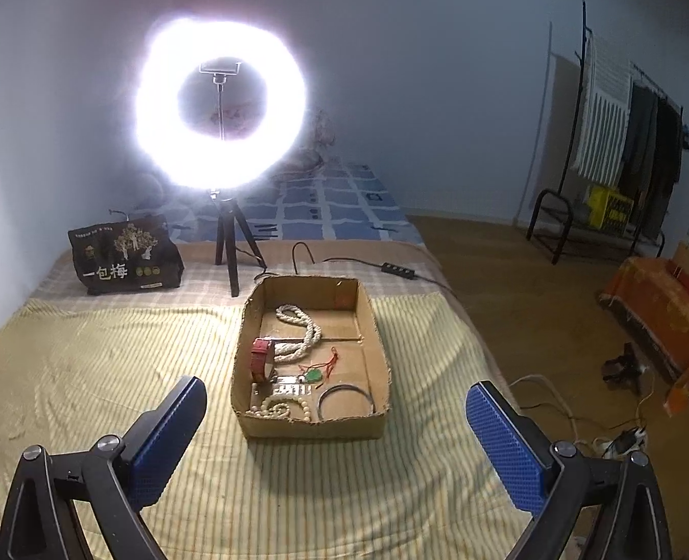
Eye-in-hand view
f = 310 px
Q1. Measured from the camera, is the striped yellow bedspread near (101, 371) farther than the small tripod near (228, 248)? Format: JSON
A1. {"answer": false}

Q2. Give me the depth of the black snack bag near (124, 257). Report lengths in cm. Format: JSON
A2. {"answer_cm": 50.5}

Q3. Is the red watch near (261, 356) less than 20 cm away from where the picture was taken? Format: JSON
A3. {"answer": false}

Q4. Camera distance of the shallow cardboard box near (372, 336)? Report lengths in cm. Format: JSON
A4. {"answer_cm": 42.7}

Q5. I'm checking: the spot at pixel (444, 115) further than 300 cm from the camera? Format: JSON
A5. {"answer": false}

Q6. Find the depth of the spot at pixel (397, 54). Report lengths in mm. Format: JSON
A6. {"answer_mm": 1415}

